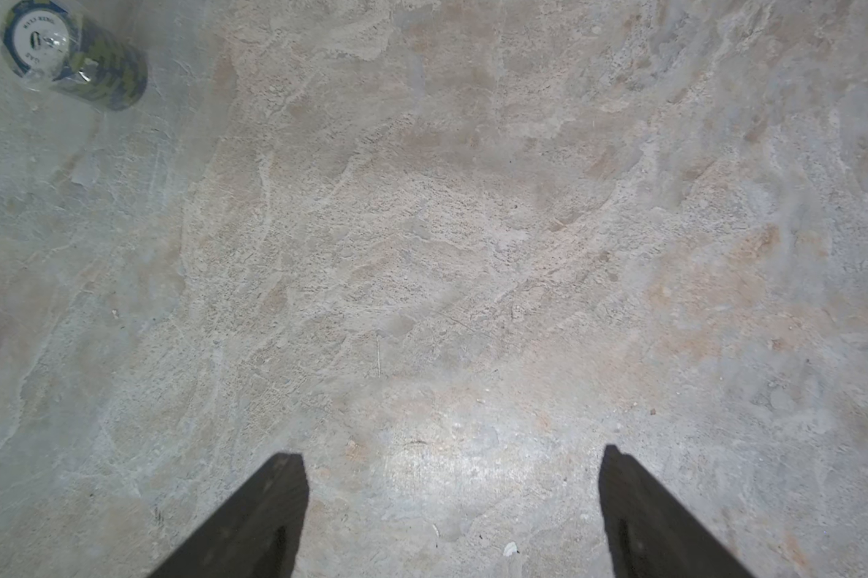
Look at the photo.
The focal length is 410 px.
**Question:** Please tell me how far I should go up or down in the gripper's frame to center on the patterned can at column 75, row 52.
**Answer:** Up 7.2 centimeters.

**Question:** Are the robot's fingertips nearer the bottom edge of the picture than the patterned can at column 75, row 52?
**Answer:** Yes.

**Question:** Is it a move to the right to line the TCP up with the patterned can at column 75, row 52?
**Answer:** No.

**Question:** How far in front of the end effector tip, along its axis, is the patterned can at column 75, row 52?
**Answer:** 14.8 centimeters.

